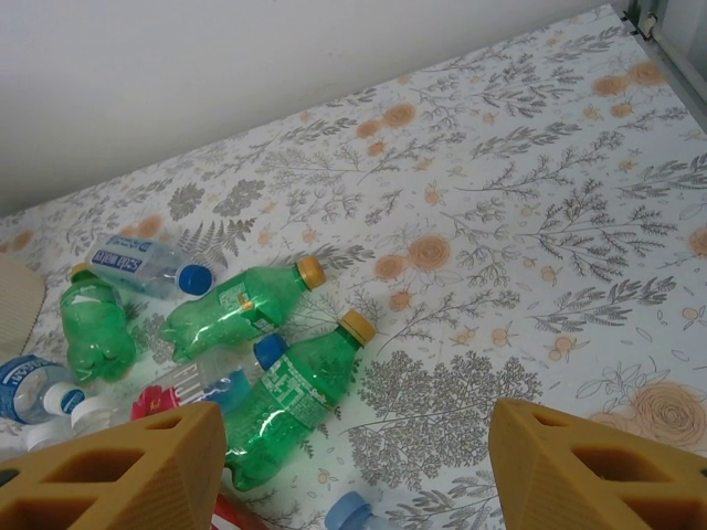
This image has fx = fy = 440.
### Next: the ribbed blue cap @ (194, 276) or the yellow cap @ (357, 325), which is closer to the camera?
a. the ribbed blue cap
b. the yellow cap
b. the yellow cap

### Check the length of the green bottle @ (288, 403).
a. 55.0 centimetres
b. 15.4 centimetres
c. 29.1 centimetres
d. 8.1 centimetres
b. 15.4 centimetres

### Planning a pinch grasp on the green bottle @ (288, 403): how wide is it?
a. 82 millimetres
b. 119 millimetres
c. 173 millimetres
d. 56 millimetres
d. 56 millimetres

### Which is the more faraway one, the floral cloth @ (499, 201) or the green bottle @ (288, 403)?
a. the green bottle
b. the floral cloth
b. the floral cloth

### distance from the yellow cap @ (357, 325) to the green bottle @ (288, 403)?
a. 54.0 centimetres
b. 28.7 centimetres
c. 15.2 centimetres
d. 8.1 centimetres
d. 8.1 centimetres

